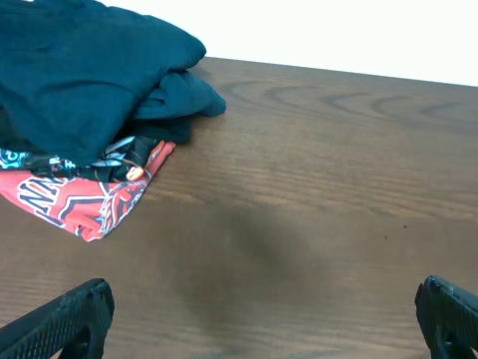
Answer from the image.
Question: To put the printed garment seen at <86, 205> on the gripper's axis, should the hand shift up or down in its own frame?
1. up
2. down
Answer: 2

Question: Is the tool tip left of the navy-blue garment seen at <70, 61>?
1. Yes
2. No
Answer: 2

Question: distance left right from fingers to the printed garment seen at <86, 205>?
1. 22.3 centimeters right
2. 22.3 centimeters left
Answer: 2

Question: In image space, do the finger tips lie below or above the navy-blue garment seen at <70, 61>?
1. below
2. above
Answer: 1

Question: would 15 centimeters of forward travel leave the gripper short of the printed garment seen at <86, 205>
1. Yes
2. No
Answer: 1

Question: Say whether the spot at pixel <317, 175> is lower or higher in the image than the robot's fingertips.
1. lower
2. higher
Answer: 2

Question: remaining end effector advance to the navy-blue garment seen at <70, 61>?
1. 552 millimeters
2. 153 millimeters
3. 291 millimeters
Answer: 3

